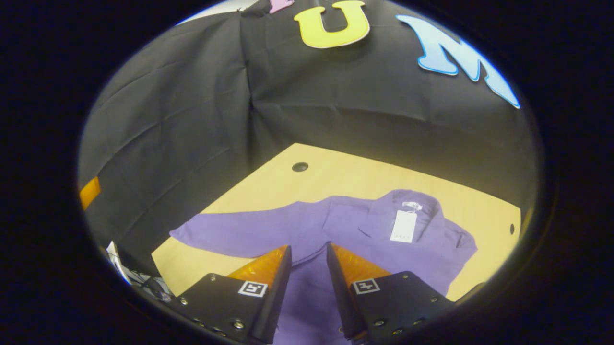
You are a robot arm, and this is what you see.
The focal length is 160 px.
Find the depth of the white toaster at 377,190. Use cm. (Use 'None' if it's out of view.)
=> None
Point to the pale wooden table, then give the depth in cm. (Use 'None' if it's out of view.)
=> 336,177, 44.2 centimeters
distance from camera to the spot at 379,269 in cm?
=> 8.6 centimeters.
